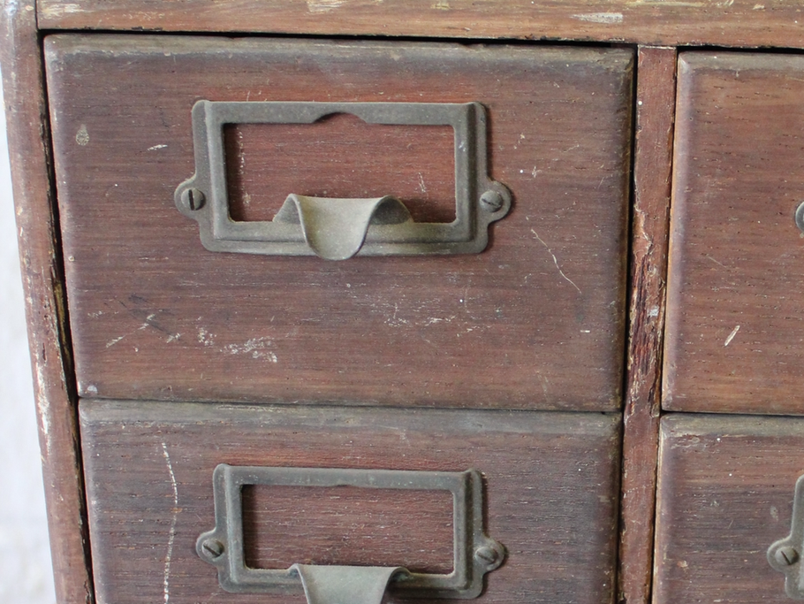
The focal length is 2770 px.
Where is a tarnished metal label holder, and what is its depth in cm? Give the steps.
Position in the image: (342, 215)
Edges: (177, 189), (507, 189)
Span in the image = 507 - 177 = 330 px
Real span ≈ 9.0 cm
Distance = focal length · real span / span in the image = 2770 · 9.0 / 330 = 75.5 cm
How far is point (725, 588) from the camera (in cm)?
81.0
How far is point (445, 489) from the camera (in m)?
0.792
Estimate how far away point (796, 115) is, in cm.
75.2
